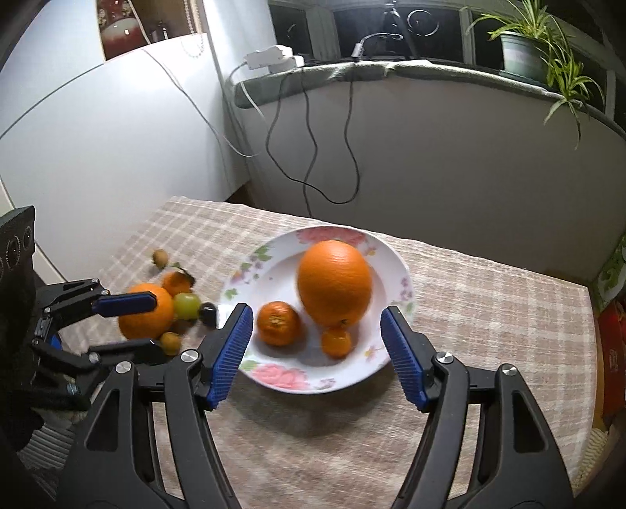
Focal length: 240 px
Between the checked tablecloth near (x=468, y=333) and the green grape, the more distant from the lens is the green grape.
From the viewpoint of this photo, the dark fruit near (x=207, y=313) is 22.6 cm away.
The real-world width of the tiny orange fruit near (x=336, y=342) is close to 2.5 cm.
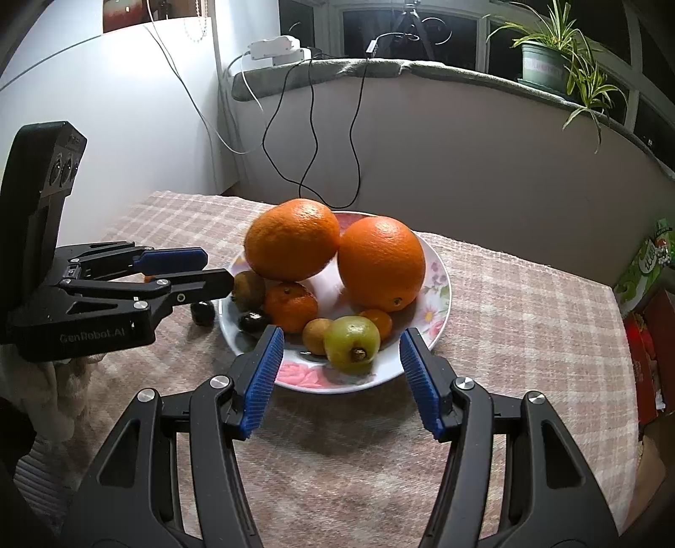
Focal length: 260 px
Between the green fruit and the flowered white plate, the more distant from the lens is the flowered white plate.
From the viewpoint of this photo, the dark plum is 19.3 cm away.
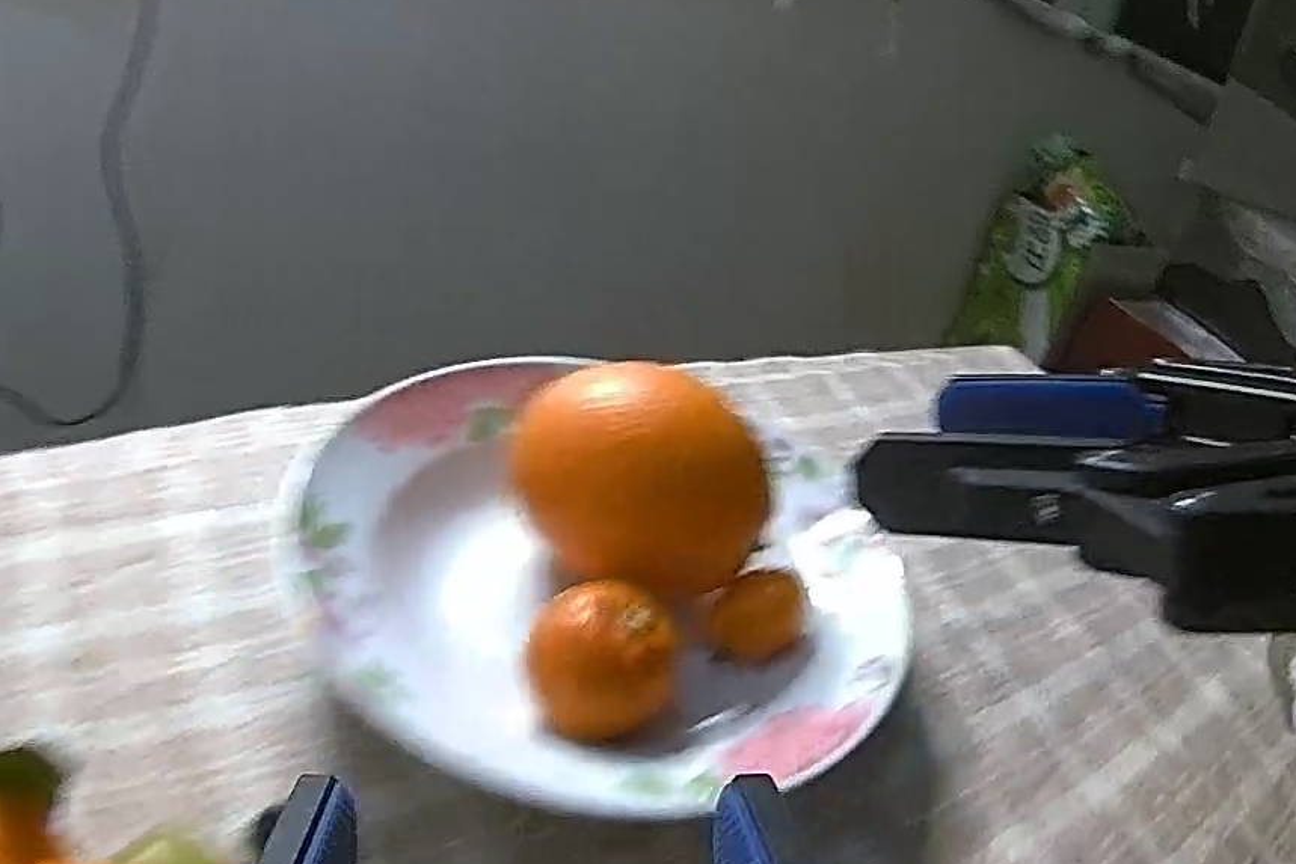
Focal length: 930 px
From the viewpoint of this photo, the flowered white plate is 25.3 cm away.
